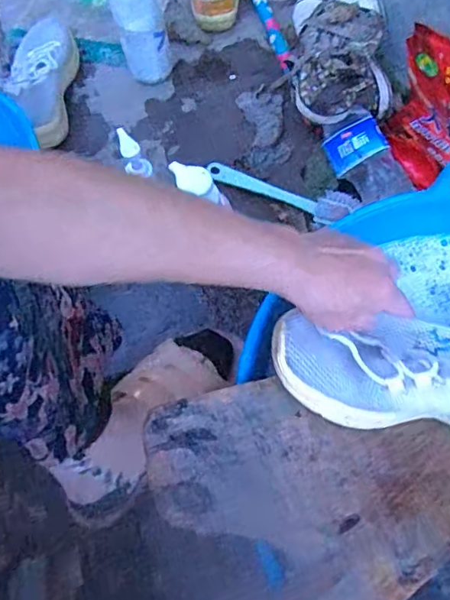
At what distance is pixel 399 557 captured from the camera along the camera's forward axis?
1.219 feet

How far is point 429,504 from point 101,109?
0.657 meters

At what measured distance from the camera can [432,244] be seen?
516mm

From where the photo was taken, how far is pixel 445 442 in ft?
1.386

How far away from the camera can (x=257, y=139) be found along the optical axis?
28.33 inches

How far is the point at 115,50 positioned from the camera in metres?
0.805

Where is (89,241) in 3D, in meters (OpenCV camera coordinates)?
(-0.066, -0.029, 0.263)

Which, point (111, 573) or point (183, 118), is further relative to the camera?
point (183, 118)

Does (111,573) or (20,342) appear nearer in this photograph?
(20,342)

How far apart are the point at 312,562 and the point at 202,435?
101 mm

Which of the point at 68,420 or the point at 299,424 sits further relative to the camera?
the point at 68,420

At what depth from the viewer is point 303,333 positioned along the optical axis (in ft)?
1.272

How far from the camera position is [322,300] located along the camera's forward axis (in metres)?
0.350

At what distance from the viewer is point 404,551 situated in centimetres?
37.4

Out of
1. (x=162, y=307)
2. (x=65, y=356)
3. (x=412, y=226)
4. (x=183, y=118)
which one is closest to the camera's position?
(x=65, y=356)

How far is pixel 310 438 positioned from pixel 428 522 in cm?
9.8

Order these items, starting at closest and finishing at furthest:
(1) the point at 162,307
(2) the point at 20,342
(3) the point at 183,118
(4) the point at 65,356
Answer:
(2) the point at 20,342, (4) the point at 65,356, (1) the point at 162,307, (3) the point at 183,118

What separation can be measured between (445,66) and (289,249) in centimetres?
44.8

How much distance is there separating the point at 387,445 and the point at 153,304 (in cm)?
31.0

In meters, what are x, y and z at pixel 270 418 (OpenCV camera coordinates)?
(0.033, 0.081, 0.392)

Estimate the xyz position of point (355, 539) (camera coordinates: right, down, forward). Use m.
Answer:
(0.085, 0.151, 0.369)

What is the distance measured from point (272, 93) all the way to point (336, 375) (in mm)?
510

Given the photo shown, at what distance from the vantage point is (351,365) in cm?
38.1
